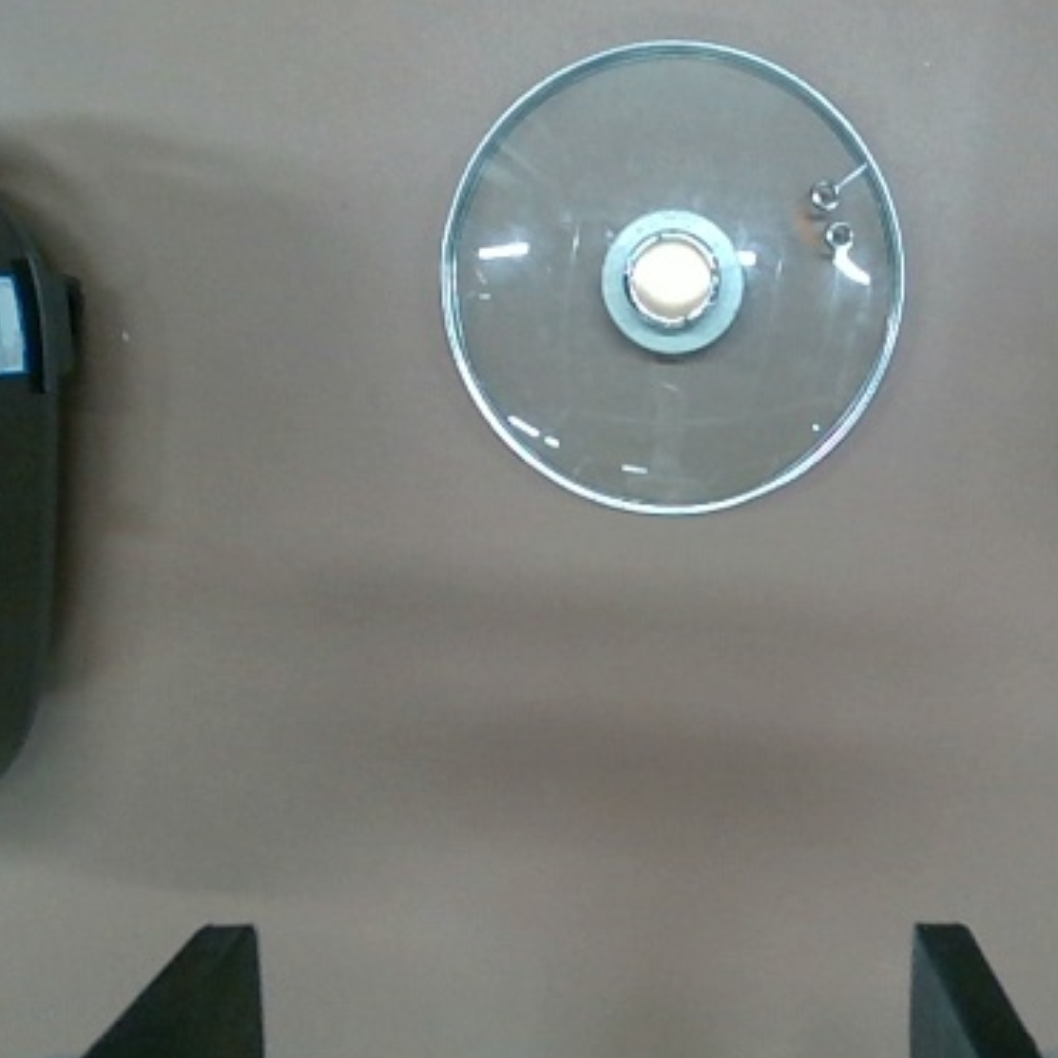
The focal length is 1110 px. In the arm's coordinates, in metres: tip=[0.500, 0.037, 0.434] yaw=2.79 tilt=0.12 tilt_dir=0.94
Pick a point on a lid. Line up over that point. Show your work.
Lid: at (671, 249)
Where the gripper would land: (668, 478)
Error right in the picture ≈ 0.004 m
Error up in the picture ≈ 0.117 m
Picture right, in the arm's axes = (cos(yaw), sin(yaw)) = (cos(2.79), sin(2.79)) = (-0.939, 0.344)
Picture up, in the arm's axes = (-sin(yaw), cos(yaw)) = (-0.344, -0.939)
Move = error right × picture right + error up × picture up = 0.004 × (-0.939, 0.344) + 0.117 × (-0.344, -0.939) = (-0.044, -0.108) m
Target = tip + move = (0.500, 0.037) + (-0.044, -0.108) = (0.456, -0.071) m
Length of the move = √((-0.044)² + (-0.108)²) = 0.117 m
Lined up before moving (within 0.02 m)? 0.117 ≥ 0.02, so no
